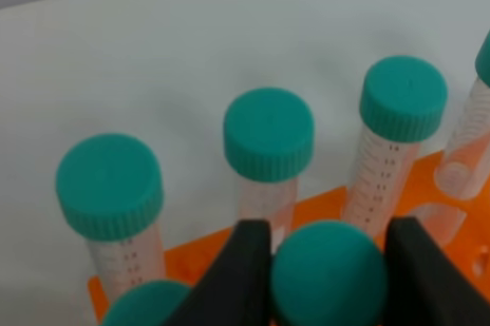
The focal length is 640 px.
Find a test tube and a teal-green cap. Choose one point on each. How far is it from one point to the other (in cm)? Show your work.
Test tube: at (402, 102), depth ≈ 15.3 cm
Teal-green cap: at (109, 179), depth ≈ 13.3 cm
Difference in the image plane ≈ 6.5 cm
Depth difference = 15.3 - 13.3 = 2.0 cm
Straight-line distance = sqrt(difference in the image plane^2 + depth difference^2) = sqrt(6.5^2 + 2.0^2) = 6.8 cm
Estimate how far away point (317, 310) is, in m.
0.101
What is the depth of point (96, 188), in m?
0.131
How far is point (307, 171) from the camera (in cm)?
28.7
